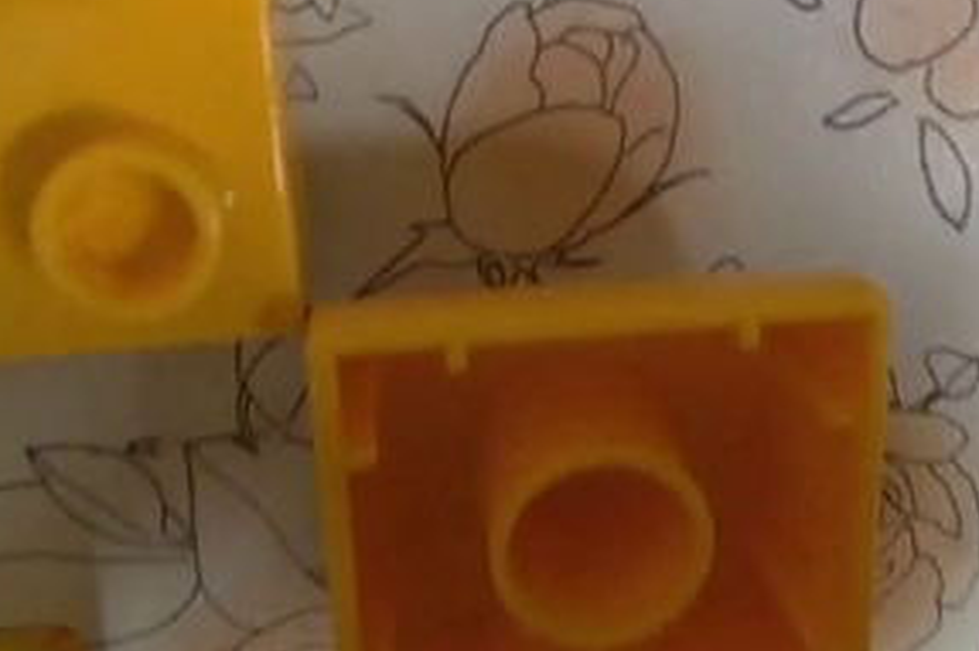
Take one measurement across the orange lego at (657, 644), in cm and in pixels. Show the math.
Physical size ~ 3.1 cm
Edge pixels: (339, 644), (868, 644)
Size in the image = 868 - 339 = 529 px
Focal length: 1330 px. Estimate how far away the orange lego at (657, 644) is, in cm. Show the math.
Distance = focal length * physical size / size in the image = 1330 * 3.1 / 529 = 7.8 cm
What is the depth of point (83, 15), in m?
0.066
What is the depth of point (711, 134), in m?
0.093
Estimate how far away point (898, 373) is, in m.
0.100
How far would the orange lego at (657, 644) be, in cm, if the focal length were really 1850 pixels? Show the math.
Distance = focal length * physical size / size in the image = 1850 * 3.1 / 529 = 10.8 cm
